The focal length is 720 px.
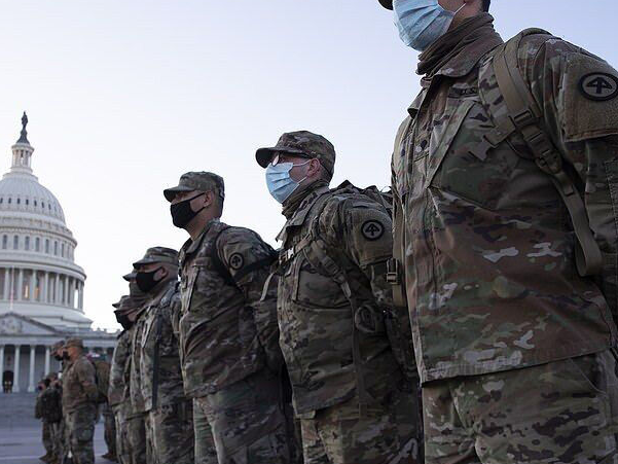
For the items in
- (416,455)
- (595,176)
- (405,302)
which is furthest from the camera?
(416,455)

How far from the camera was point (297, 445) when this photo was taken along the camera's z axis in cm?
789

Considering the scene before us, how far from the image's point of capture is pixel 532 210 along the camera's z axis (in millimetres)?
2200

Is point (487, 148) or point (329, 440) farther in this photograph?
point (329, 440)

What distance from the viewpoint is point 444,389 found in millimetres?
2270

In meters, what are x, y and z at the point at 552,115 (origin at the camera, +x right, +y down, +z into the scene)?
(0.72, -0.34, 2.15)

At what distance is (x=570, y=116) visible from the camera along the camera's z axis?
2045 millimetres

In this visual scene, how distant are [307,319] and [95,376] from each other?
27.3 ft

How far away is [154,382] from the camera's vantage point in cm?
613

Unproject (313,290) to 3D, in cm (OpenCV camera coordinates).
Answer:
(2, 32, 396)

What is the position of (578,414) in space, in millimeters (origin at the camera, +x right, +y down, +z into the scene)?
(726, 491, 1968)

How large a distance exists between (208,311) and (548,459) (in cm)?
331

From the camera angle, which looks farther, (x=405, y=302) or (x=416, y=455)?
(x=416, y=455)

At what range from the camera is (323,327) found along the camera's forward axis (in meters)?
3.88

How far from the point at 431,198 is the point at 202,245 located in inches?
126

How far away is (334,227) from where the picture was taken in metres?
3.88

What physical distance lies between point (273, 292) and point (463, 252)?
2.56m

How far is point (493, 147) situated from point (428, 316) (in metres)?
0.57

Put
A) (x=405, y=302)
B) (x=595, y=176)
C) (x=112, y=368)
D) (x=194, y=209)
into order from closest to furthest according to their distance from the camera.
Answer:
(x=595, y=176), (x=405, y=302), (x=194, y=209), (x=112, y=368)

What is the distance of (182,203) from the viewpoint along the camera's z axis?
5.67m

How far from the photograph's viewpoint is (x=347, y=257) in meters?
3.91

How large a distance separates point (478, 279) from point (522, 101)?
56cm
